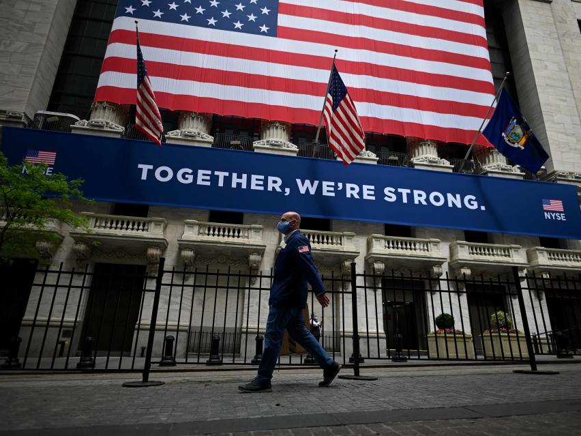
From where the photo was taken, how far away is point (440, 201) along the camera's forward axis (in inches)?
765

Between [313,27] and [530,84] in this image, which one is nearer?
[313,27]

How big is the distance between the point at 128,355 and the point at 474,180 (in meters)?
19.9

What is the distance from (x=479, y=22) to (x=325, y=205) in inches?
681

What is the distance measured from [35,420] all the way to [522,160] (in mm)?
17519

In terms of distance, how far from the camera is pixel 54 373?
7.06m

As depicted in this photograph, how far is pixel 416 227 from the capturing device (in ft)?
67.4

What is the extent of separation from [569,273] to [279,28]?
21454mm

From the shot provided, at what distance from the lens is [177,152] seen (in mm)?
18235

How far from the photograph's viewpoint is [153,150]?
1805 cm

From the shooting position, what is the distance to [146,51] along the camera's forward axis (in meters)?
19.1

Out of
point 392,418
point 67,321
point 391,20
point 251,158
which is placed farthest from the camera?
point 391,20

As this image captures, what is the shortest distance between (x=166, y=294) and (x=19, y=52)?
16540 mm

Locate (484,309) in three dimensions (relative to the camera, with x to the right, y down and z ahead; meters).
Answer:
(10.92, 5.14, 20.12)

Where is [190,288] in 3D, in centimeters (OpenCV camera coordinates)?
(-480, 341, 1739)

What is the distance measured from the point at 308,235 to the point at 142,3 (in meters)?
16.4

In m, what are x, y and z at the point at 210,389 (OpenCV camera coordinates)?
(-1.02, 2.20, 4.62)

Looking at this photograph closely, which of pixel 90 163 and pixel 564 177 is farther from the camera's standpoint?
pixel 564 177

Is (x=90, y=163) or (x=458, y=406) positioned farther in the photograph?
(x=90, y=163)

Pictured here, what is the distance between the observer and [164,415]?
309 cm

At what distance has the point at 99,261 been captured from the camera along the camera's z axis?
17.5m

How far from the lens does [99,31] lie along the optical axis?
81.9 feet

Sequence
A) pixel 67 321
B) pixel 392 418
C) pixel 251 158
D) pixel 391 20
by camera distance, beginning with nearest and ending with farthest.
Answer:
pixel 392 418 < pixel 67 321 < pixel 251 158 < pixel 391 20
